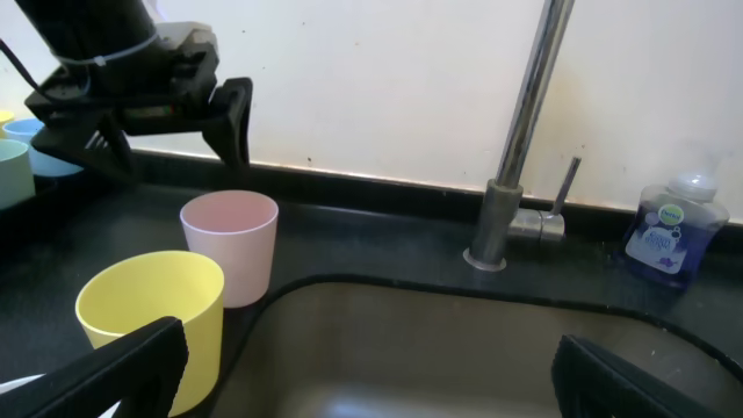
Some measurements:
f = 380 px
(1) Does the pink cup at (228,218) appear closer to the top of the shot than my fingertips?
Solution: Yes
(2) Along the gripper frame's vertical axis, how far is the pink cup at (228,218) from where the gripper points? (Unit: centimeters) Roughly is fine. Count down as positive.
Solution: 9
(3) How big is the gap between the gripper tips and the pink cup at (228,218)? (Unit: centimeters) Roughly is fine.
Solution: 28
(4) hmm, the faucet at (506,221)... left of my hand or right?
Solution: right
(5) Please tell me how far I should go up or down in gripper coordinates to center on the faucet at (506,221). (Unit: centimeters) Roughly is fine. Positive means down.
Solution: 12
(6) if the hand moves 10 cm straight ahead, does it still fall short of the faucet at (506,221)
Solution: Yes
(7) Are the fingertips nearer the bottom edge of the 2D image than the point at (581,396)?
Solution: No
